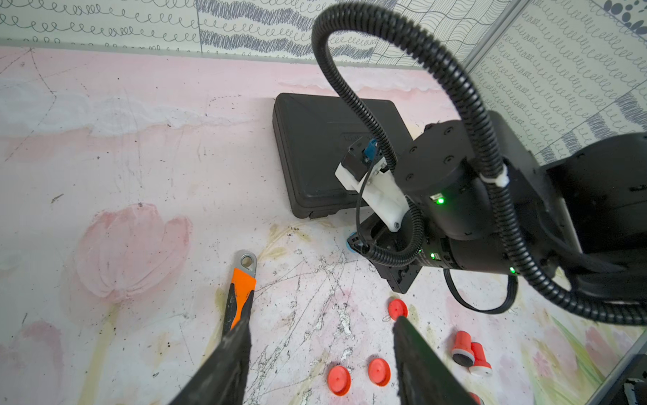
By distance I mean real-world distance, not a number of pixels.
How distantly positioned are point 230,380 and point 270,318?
0.744 feet

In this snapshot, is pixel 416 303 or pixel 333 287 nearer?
pixel 333 287

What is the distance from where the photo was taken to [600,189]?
0.146 metres

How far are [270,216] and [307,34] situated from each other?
0.410 meters

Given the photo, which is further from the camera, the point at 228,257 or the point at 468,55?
the point at 468,55

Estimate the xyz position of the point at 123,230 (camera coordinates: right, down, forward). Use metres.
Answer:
(-0.233, 0.031, 0.280)

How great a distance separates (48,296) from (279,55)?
0.528 m

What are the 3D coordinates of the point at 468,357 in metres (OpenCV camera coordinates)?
(0.186, 0.185, 0.313)

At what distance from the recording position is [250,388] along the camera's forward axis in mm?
253

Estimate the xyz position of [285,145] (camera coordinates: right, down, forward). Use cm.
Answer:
(-5.4, -7.6, 34.1)

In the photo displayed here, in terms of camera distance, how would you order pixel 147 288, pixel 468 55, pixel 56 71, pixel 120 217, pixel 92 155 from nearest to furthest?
1. pixel 147 288
2. pixel 120 217
3. pixel 92 155
4. pixel 56 71
5. pixel 468 55

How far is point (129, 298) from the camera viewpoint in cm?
25.5

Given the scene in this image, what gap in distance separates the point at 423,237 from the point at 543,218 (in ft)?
0.298

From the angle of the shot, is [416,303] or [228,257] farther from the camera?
[416,303]

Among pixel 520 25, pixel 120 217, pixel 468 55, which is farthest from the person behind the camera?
pixel 468 55

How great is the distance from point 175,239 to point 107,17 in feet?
1.231

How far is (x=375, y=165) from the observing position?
241 millimetres

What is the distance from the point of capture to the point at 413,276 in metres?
0.260

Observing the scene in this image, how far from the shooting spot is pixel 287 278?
31.3 cm

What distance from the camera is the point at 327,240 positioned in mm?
354

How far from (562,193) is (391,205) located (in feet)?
0.412

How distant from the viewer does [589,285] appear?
0.136 meters

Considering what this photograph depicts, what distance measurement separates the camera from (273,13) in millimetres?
463
